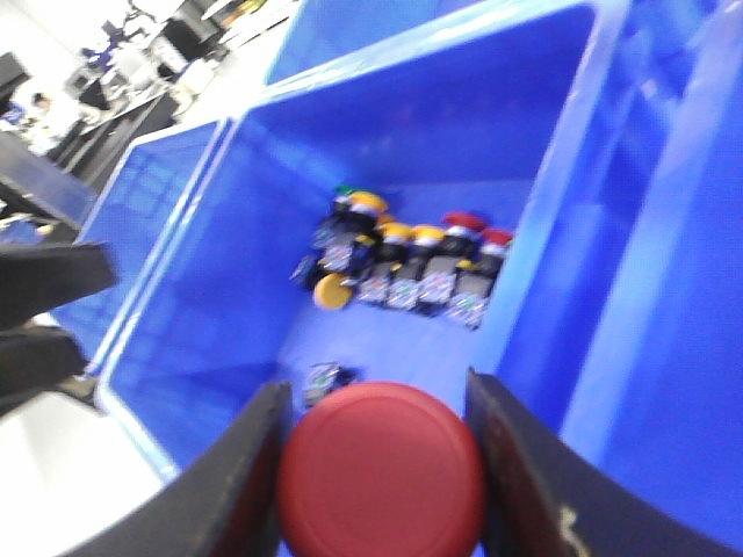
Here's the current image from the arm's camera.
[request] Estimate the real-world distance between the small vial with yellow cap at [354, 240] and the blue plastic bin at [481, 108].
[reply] 7.0 in
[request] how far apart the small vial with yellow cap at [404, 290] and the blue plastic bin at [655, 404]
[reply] 12.2 in
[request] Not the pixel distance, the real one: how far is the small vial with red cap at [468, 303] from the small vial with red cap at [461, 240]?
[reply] 2.4 in
